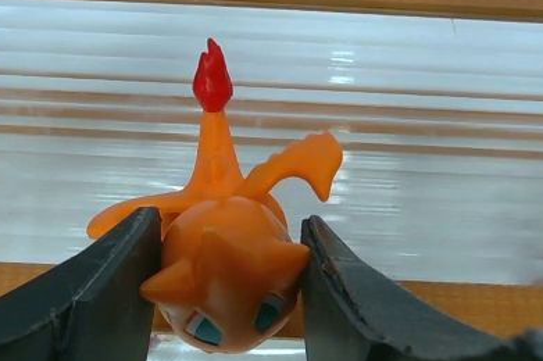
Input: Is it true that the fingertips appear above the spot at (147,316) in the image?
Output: Yes.
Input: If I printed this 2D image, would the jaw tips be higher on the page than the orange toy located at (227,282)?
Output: Yes.
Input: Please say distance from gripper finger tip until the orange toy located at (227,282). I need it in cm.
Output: 2.3 cm.
